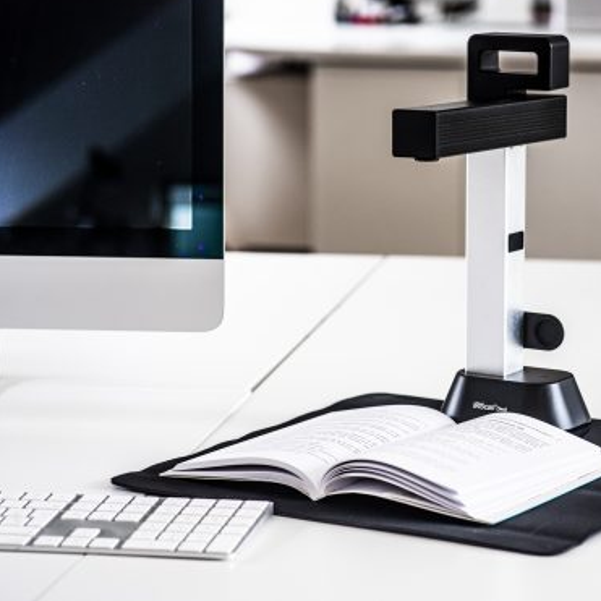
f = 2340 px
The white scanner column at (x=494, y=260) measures 0.04 m across.
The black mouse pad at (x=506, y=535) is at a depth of 1.29 m.
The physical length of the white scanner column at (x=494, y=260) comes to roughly 0.14 m.
